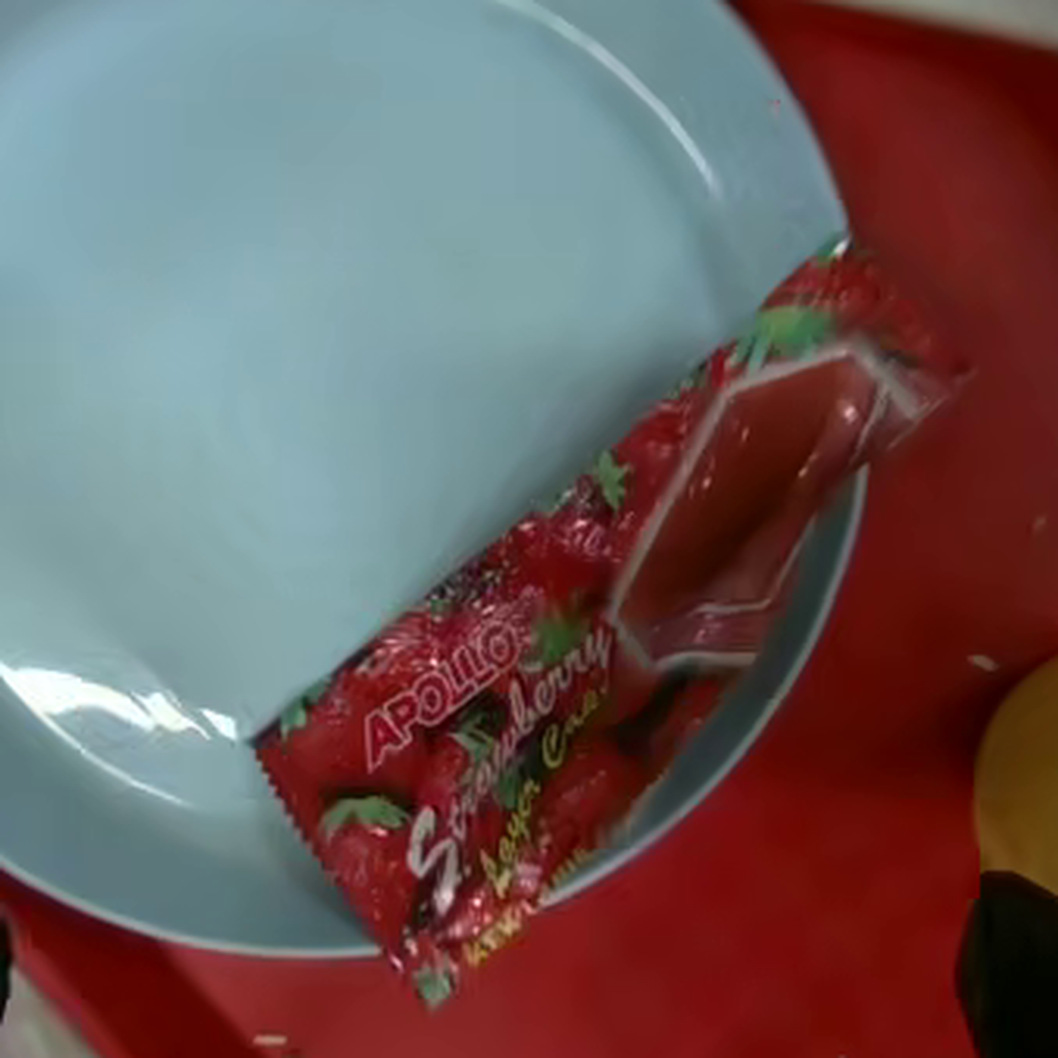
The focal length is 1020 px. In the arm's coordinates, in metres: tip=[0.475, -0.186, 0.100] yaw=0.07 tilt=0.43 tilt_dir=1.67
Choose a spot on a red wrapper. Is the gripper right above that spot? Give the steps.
Red wrapper: pixel (610, 638)
Where the gripper would land: (480, 751)
Gap right in the image ≈ 0.021 m
Gap up in the image ≈ 0.020 m
Image right, in the arm's axes = (cos(yaw), sin(yaw)) = (cos(0.07), sin(0.07)) = (0.998, 0.070)
Image up, in the arm's axes = (-sin(yaw), cos(yaw)) = (-0.070, 0.998)
Move = gap right × image right + gap up × image up = 0.021 × (0.998, 0.070) + 0.020 × (-0.070, 0.998) = (0.020, 0.021) m
Target = tip + move = (0.475, -0.186) + (0.020, 0.021) = (0.495, -0.165) m
Length of the move = √(0.020² + 0.021²) = 0.029 m
Lined up (within 0.02 m)? 0.029 ≥ 0.02, so no
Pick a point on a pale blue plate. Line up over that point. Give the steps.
Pale blue plate: pixel (201, 372)
Where the gripper would land: (480, 751)
Gap right in the image ≈ -0.052 m
Gap up in the image ≈ 0.067 m
Image right, in the arm's axes = (cos(yaw), sin(yaw)) = (cos(0.07), sin(0.07)) = (0.998, 0.070)
Image up, in the arm's axes = (-sin(yaw), cos(yaw)) = (-0.070, 0.998)
Move = gap right × image right + gap up × image up = -0.052 × (0.998, 0.070) + 0.067 × (-0.070, 0.998) = (-0.057, 0.063) m
Target = tip + move = (0.475, -0.186) + (-0.057, 0.063) = (0.418, -0.123) m
Length of the move = √((-0.057)² + 0.063²) = 0.085 m
Lined up before moving (within 0.02 m)? 0.085 ≥ 0.02, so no
